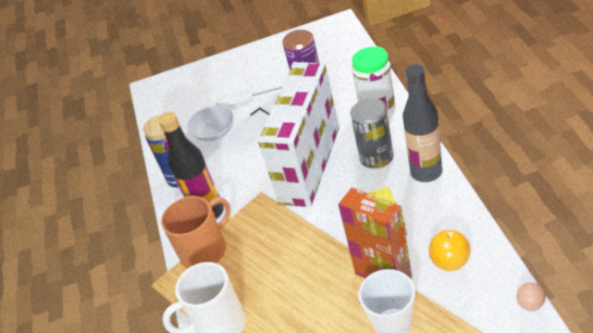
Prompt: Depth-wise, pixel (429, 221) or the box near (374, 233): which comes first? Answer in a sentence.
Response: Of pixel (429, 221) and the box near (374, 233), the camera is closer to the box near (374, 233).

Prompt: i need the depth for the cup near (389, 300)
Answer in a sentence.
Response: Looking through the camera, the cup near (389, 300) is about 110 cm away.

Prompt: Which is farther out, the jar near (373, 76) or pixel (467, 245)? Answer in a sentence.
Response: Between the jar near (373, 76) and pixel (467, 245), the more distant from the lens is the jar near (373, 76).

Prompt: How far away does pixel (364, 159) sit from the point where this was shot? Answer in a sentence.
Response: The camera depth at pixel (364, 159) is 132 cm.

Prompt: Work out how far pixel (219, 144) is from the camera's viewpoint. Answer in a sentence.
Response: Seen from the camera, pixel (219, 144) lies at a depth of 147 cm.

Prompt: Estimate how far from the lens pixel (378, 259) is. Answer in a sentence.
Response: Seen from the camera, pixel (378, 259) lies at a depth of 109 cm.

